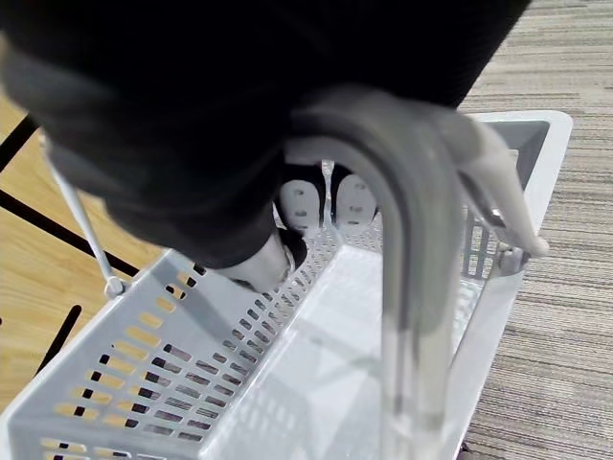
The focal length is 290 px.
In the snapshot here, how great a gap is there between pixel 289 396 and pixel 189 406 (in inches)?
4.26

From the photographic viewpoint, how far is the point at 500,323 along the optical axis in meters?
0.133

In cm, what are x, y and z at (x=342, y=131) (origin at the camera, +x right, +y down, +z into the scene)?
(1.0, -2.5, 6.7)

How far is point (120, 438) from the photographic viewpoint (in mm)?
248

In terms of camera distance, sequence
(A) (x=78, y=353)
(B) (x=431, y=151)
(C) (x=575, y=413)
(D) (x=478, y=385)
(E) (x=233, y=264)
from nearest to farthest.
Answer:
(B) (x=431, y=151) → (E) (x=233, y=264) → (D) (x=478, y=385) → (A) (x=78, y=353) → (C) (x=575, y=413)

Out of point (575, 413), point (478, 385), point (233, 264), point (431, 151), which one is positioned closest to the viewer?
point (431, 151)

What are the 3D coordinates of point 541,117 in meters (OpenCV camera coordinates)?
(0.158, -0.081, 0.188)

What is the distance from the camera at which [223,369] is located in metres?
0.324

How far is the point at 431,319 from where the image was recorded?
72 mm

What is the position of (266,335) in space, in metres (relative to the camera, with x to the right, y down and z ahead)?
(-0.040, 0.118, 0.359)

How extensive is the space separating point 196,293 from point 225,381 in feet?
0.419

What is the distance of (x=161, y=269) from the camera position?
0.242 meters

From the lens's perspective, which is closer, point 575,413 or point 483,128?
point 483,128

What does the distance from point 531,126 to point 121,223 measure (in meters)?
0.235

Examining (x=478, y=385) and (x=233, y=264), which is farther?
(x=478, y=385)

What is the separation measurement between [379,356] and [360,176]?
29.6 cm

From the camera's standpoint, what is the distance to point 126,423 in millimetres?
253

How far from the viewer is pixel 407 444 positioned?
94 millimetres

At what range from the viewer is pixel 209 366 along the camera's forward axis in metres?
0.310

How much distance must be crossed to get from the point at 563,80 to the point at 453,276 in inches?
45.93

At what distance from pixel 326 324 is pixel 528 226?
285 mm

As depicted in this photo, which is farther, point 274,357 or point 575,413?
point 575,413

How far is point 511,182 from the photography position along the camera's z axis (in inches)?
3.65
